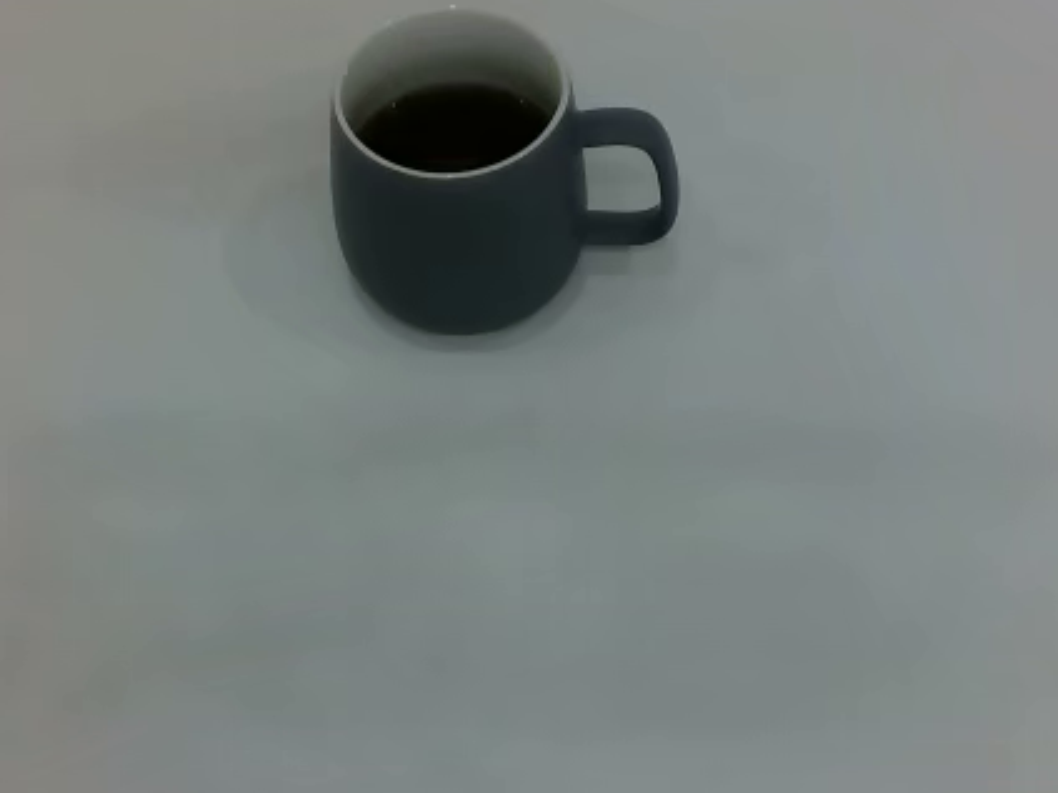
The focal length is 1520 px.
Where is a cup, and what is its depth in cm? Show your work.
Position in the image: (466, 251)
Edges: (400, 20), (559, 287)
Apparent size = √((559 - 400)² + (287 - 20)²) = 311 px
True size ≈ 12.2 cm
Distance = focal length · true size / apparent size = 1520 · 12.2 / 311 = 59.6 cm
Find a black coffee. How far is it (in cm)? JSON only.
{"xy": [438, 128], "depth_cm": 60.2}
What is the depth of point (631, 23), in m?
0.751
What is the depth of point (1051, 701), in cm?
57.8
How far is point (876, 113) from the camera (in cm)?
72.4
